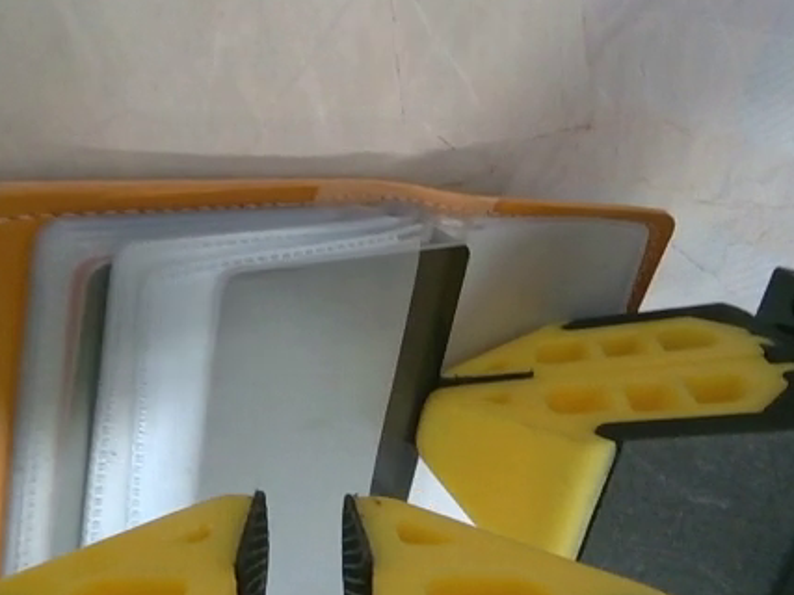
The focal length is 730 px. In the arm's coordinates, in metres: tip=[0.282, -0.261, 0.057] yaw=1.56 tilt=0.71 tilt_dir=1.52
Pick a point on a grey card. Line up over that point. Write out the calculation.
Grey card: pixel (291, 383)
Where the gripper would land: (191, 430)
Error right in the picture ≈ 0.018 m
Error up in the picture ≈ -0.001 m
Picture right, in the arm's axes = (cos(yaw), sin(yaw)) = (cos(1.56), sin(1.56)) = (0.011, 1.000)
Picture up, in the arm's axes = (-sin(yaw), cos(yaw)) = (-1.000, 0.011)
Move = error right × picture right + error up × picture up = 0.018 × (0.011, 1.000) + (-0.001) × (-1.000, 0.011) = (0.001, 0.018) m
Goal = tip + move = (0.282, -0.261) + (0.001, 0.018) = (0.283, -0.243) m
Distance to move = √(0.001² + 0.018²) = 0.018 m
Lined up before moving (within 0.02 m)? 0.018 < 0.02, so yes
